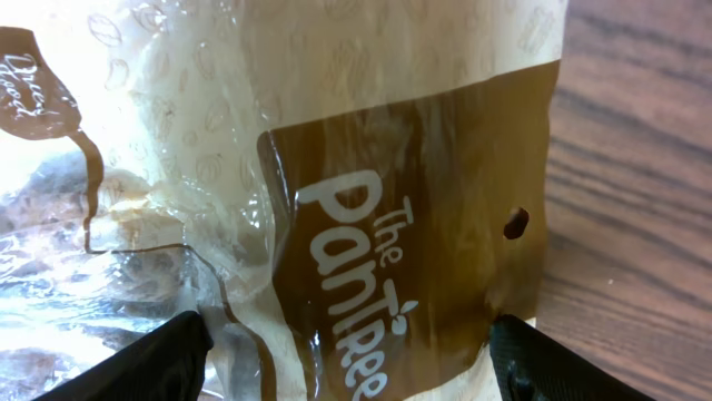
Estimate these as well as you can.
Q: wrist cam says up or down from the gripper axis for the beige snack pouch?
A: Up
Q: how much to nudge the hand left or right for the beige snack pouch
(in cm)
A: 1.8 cm left
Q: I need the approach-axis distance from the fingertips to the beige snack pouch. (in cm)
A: 0.5 cm
